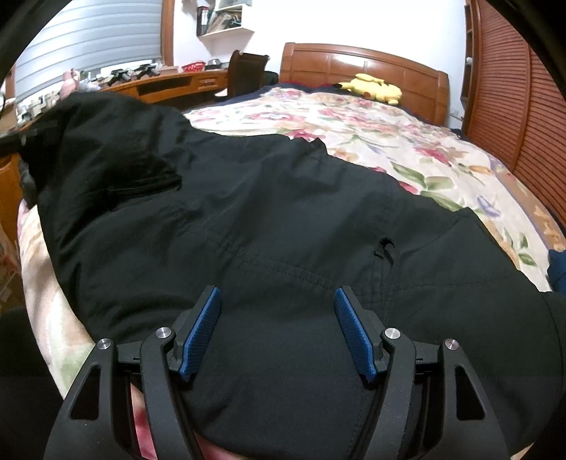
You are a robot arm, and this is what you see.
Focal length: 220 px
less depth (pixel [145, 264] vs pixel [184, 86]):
Pixel [145, 264].
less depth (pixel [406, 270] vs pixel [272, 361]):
Pixel [272, 361].
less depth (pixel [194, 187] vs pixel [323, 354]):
Pixel [323, 354].
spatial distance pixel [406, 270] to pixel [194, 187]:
191 millimeters.
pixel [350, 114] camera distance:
906 millimeters.
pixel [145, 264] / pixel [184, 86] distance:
1647 millimeters.
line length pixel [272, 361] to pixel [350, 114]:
1109 millimeters.
